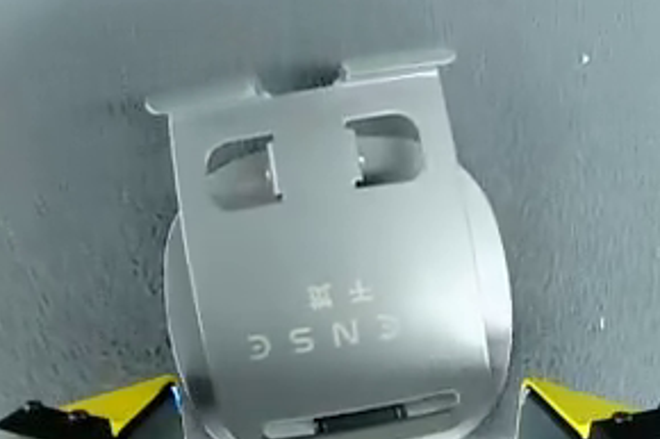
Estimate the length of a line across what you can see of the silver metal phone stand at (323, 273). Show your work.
True size ≈ 8.3 cm
Edge pixels: (166, 302), (502, 240)
Size in pixels = √((502 − 166)² + (302 − 240)²) = 342 px
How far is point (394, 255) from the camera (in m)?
0.10
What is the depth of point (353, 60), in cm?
11.4
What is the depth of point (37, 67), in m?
0.11
